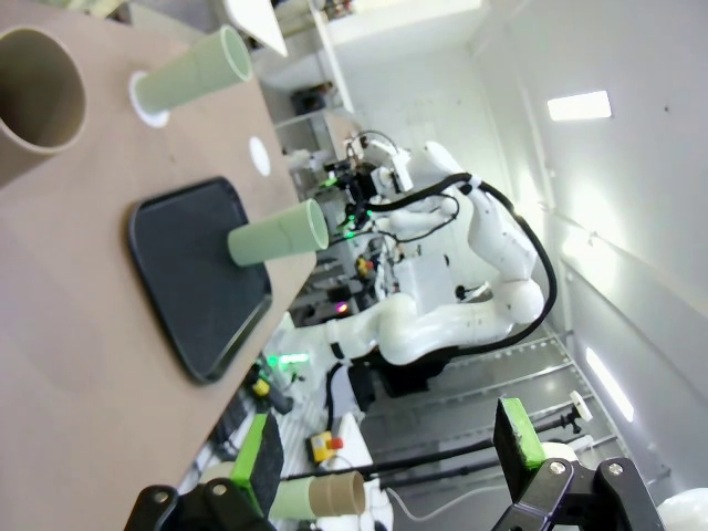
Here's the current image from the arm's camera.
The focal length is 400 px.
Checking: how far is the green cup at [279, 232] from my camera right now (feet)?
2.1
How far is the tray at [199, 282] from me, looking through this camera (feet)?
1.9
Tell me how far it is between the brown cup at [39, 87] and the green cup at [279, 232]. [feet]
1.6
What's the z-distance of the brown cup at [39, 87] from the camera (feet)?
0.6
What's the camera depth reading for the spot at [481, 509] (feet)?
8.8
